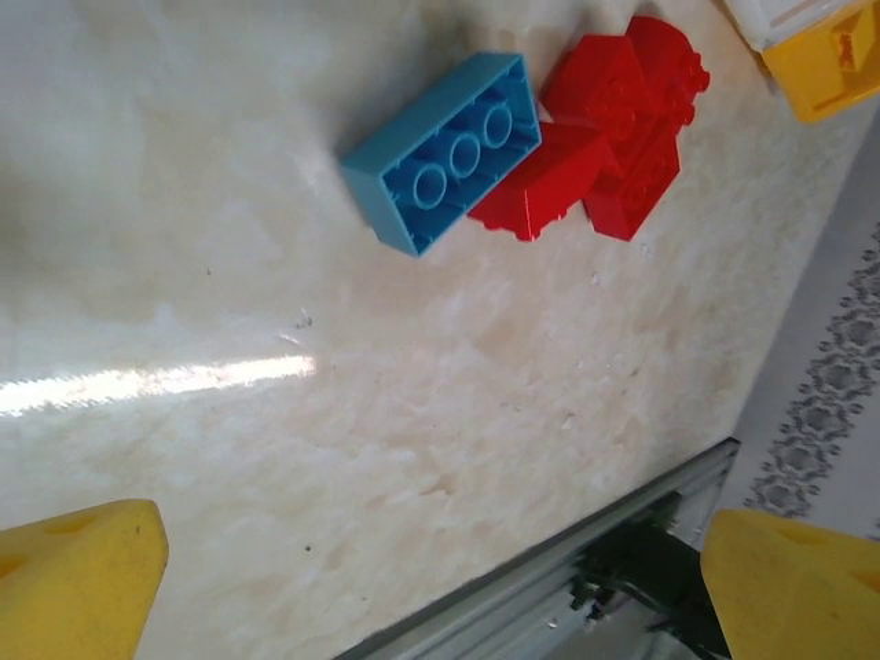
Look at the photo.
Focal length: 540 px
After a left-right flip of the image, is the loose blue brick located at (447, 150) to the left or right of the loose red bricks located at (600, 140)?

right

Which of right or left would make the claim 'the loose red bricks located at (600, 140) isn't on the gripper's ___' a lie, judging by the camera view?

right

